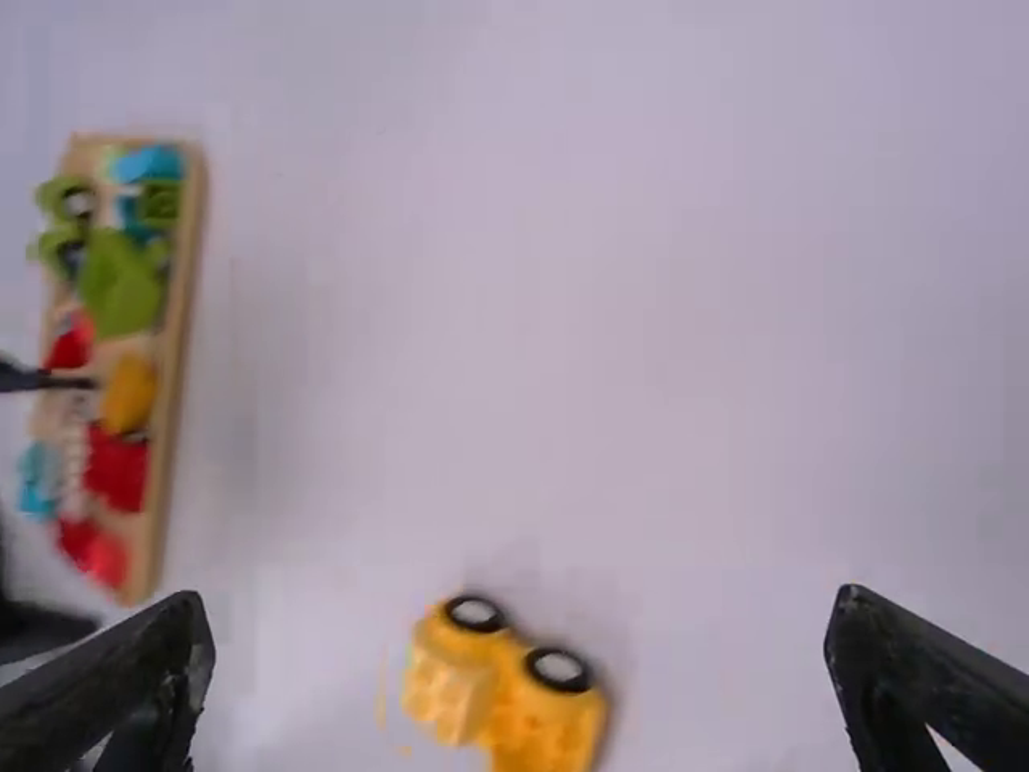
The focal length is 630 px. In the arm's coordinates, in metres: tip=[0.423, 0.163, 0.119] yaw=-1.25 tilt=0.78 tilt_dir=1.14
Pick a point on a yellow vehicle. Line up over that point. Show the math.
Yellow vehicle: pixel (516, 698)
Going straight down, the gripper lands at: (781, 506)
Offset right in the image ≈ -0.103 m
Offset up in the image ≈ -0.085 m
Image right, in the arm's axes = (cos(yaw), sin(yaw)) = (cos(-1.25), sin(-1.25)) = (0.315, -0.949)
Image up, in the arm's axes = (-sin(yaw), cos(yaw)) = (0.949, 0.315)
Move = offset right × image right + offset up × image up = -0.103 × (0.315, -0.949) + (-0.085) × (0.949, 0.315) = (-0.113, 0.071) m
Target = tip + move = (0.423, 0.163) + (-0.113, 0.071) = (0.310, 0.234) m
Length of the move = √((-0.113)² + 0.071²) = 0.133 m
Lined up before the move (within 0.02 m)? 0.133 ≥ 0.02, so no
